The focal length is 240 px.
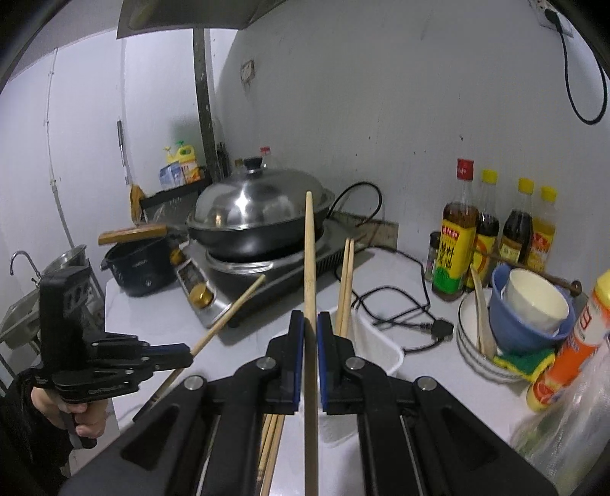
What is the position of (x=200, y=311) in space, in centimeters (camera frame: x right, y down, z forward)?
(-18.0, 9.3, 35.2)

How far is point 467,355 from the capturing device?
25.5 cm

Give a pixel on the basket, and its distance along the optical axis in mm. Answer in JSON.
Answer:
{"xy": [378, 347], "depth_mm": 221}

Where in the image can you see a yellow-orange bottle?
(572, 336)

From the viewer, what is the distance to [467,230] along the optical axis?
32.2cm

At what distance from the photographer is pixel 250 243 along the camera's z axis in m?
0.392

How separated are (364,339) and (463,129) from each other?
439 mm

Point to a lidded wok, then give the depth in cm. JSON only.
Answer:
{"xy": [259, 213], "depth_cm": 39.2}

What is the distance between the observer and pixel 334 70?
0.482 meters

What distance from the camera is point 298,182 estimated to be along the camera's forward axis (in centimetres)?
43.9

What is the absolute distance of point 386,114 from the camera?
1.495 ft

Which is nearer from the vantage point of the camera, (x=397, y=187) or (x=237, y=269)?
(x=237, y=269)

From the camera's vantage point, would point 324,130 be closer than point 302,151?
Yes

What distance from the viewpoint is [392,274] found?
1.658 feet

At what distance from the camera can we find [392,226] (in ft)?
1.876

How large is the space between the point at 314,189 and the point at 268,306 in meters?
0.249

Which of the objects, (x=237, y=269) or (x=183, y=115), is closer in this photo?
(x=237, y=269)

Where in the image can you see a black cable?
(400, 305)

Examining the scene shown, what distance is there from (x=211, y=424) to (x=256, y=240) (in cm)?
34.6

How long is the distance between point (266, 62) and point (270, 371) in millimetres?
927

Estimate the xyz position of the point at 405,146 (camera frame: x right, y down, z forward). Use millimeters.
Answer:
(220, -247, 461)
